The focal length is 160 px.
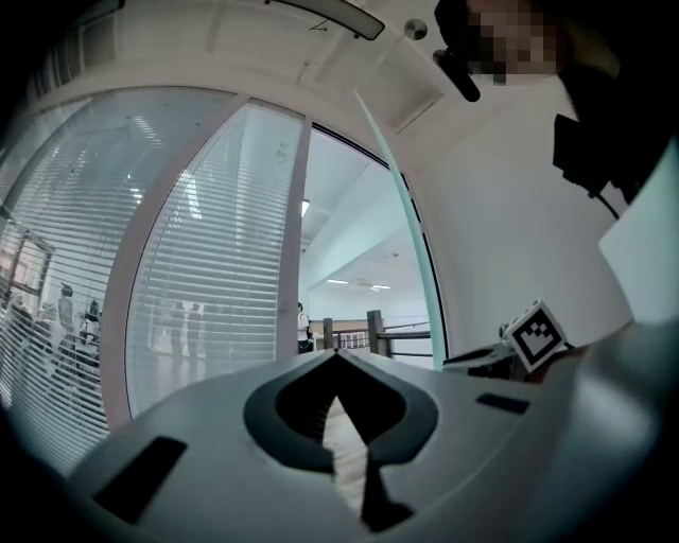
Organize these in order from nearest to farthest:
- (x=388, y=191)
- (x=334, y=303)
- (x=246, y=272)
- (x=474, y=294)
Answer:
(x=246, y=272)
(x=474, y=294)
(x=388, y=191)
(x=334, y=303)

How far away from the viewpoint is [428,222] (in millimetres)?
1104

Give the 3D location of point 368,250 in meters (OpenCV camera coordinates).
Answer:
(0.422, -0.299, 2.239)

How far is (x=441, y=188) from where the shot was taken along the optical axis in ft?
3.808

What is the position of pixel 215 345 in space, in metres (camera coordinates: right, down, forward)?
(-0.292, 0.175, 0.303)

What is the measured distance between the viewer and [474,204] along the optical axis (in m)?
0.918

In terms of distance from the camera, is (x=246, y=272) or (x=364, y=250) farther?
(x=364, y=250)

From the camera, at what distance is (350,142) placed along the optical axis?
959mm

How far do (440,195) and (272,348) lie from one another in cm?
156.8

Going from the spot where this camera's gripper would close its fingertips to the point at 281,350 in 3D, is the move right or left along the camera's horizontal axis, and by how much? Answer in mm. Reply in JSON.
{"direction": "left", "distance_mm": 155}

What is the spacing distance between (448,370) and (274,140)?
97.3 cm

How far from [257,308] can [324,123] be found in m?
1.195

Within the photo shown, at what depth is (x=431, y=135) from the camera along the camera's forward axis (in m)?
1.290

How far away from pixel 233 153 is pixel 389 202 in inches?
76.10

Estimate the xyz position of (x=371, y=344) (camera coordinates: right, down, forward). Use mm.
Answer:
(416, 921, 1899)

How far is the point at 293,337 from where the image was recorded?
393mm

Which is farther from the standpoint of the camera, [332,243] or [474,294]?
[332,243]

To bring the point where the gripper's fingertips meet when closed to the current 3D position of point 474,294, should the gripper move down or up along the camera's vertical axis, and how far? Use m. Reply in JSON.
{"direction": "down", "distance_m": 0.098}

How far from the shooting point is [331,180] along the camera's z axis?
2665 mm

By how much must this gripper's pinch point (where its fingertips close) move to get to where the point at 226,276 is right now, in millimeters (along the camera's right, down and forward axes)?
(-299, -42, 254)

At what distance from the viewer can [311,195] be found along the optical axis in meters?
2.908

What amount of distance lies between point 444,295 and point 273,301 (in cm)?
96.4

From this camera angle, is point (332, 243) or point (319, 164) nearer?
point (319, 164)

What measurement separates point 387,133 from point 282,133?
159.9cm

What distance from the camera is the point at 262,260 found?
0.427m

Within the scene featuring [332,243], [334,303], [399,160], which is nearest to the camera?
[399,160]

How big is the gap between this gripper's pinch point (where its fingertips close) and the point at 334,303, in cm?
375.2
